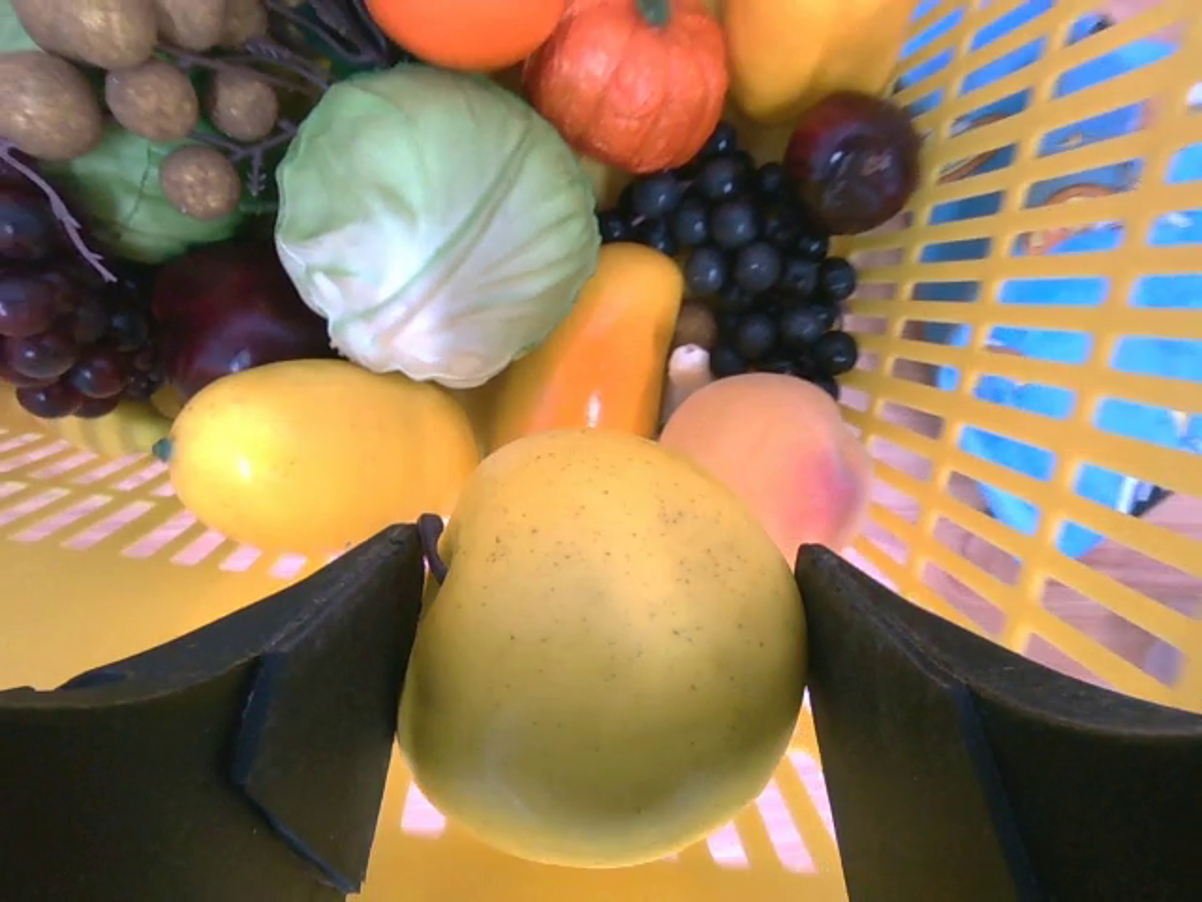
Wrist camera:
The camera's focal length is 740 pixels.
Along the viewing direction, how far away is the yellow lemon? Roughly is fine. 209 mm
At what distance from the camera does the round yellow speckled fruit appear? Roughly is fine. 109 mm
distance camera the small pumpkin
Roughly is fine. 244 mm
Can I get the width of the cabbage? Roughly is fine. 93 mm
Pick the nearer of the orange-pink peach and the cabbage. the cabbage
